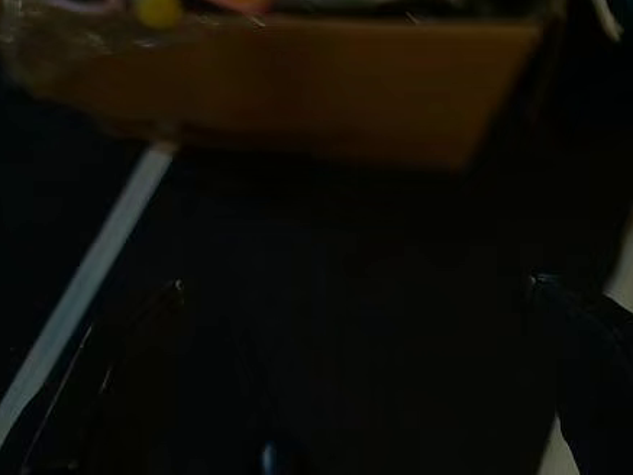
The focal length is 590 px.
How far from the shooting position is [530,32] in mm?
412

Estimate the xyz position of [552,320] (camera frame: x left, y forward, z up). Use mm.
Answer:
(-40, 100, -14)

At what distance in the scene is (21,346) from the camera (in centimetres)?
71.2

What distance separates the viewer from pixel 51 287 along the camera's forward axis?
2.382 feet

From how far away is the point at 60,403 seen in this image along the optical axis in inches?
2.88

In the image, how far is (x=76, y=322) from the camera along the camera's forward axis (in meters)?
0.71

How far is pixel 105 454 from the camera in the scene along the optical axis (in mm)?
73

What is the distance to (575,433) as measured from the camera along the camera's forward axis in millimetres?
91

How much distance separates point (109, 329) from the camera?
8.5cm

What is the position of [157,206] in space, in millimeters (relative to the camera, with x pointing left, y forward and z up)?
(201, 738, 40)

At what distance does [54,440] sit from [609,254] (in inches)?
27.22

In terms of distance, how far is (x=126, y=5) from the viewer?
16.81 inches

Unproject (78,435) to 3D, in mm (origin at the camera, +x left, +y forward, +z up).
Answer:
(28, 69, -23)
